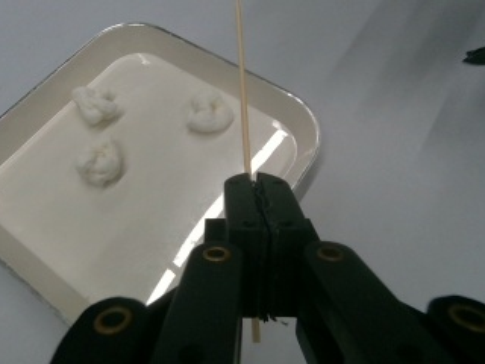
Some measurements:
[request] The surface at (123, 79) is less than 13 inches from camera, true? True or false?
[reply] true
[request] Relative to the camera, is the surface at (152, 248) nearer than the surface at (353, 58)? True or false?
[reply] true
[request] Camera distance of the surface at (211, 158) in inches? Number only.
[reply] 7.1
